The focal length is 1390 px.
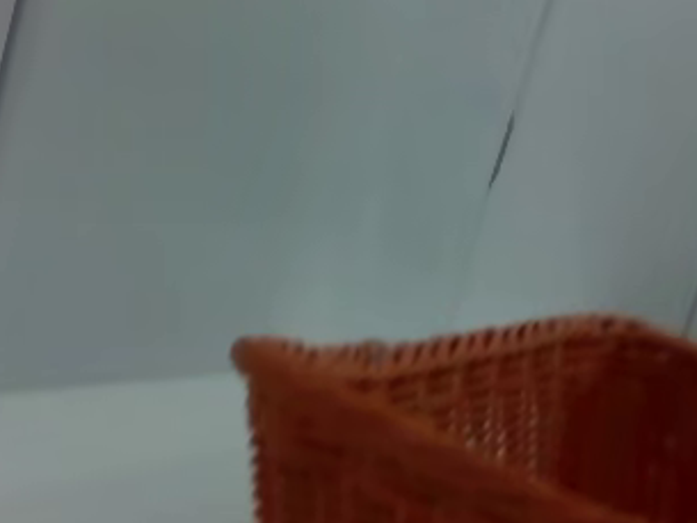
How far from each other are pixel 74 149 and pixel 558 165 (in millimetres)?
346

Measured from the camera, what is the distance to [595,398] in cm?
54.9

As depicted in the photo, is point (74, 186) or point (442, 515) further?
point (74, 186)

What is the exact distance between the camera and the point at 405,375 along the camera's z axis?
1.375 ft

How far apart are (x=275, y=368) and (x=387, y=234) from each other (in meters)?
0.342

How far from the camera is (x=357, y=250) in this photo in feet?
2.203

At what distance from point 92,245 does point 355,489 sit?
0.234 meters

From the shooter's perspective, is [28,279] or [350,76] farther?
[350,76]

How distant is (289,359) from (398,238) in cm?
34.9

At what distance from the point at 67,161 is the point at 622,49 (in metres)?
0.381

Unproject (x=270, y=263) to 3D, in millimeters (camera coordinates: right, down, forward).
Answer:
(-35, 1, 626)

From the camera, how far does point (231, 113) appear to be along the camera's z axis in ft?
1.858

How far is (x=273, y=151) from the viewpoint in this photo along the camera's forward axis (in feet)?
1.955

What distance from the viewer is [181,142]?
0.552 m

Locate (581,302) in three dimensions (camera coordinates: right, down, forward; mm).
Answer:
(139, 25, 866)

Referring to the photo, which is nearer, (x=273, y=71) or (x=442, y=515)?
(x=442, y=515)

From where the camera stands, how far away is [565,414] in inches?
21.06

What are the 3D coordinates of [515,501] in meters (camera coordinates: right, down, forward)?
(0.036, 0.052, 0.310)

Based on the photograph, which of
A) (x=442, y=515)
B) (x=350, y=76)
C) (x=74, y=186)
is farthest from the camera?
(x=350, y=76)

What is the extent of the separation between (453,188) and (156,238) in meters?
0.199

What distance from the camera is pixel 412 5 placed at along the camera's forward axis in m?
0.626

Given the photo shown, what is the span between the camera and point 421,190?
69.1 centimetres

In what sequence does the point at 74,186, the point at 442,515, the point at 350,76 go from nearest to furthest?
1. the point at 442,515
2. the point at 74,186
3. the point at 350,76
